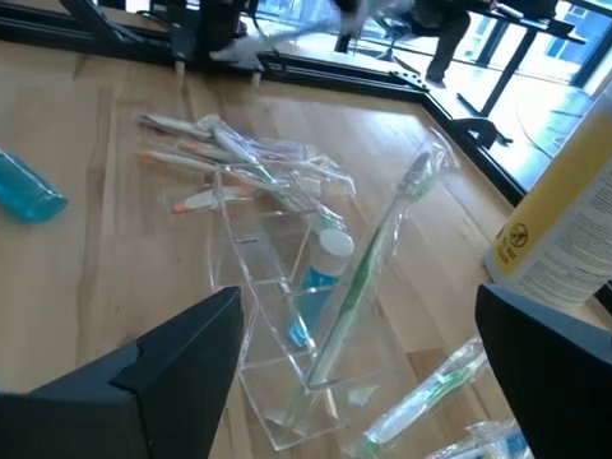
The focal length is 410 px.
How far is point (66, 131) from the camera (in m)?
0.40
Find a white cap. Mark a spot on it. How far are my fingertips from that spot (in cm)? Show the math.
Where the fingertips would meet: pixel (368, 299), depth: about 10.9 cm
White cap: pixel (333, 253), depth: about 24.6 cm
Forward = object depth - fingertip depth = 24.6 - 10.9 = 13.7 cm
Right of the fingertips: about -0.7 cm
Down from the fingertips: about -0.4 cm
Distance = sqrt(forward^2 + right^2 + down^2) = sqrt(13.7^2 + (-0.7)^2 + (-0.4)^2) = 13.7 cm
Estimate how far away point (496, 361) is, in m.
0.10
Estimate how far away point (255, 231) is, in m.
0.37
